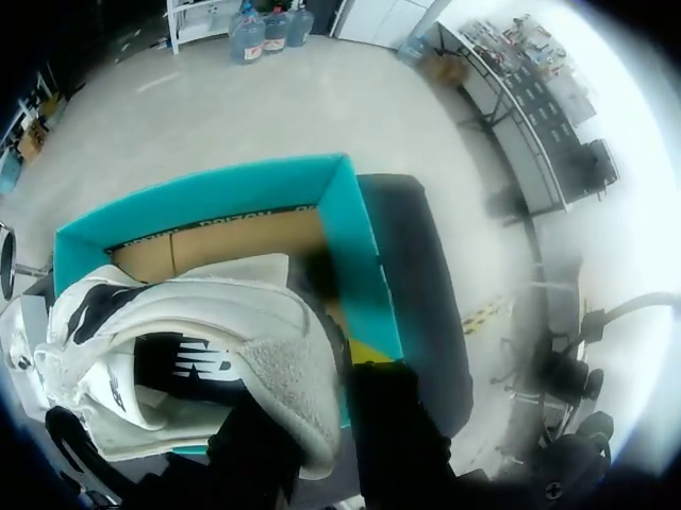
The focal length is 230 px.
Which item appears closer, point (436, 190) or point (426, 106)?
point (436, 190)

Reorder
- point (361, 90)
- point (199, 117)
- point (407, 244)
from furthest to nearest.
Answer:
point (361, 90) > point (199, 117) > point (407, 244)

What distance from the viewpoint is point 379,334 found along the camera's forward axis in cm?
25.6

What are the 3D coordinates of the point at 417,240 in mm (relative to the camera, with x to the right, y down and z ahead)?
(168, -31, 429)

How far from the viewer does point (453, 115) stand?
1.791 metres

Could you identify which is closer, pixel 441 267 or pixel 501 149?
pixel 441 267

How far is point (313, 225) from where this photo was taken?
1.195ft

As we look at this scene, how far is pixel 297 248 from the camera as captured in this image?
0.352m

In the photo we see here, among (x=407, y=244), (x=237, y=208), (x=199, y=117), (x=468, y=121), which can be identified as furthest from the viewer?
(x=468, y=121)

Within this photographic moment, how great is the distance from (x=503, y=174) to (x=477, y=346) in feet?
6.130

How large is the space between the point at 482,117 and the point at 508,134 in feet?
1.245

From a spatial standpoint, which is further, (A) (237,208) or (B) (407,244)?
(B) (407,244)

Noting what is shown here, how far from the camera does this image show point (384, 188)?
42.7cm

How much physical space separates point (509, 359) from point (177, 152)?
3098mm

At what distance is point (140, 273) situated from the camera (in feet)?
0.876

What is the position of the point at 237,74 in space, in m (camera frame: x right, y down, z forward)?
(-0.734, -1.391, 1.183)

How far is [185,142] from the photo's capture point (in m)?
1.010

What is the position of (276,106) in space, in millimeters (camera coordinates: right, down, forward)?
(-383, -997, 1223)

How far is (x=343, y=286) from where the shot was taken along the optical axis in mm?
341

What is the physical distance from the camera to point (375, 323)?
26.0 cm

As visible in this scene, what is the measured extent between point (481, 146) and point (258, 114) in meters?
2.203

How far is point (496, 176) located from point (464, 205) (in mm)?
835

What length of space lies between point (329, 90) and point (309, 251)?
5.300 feet
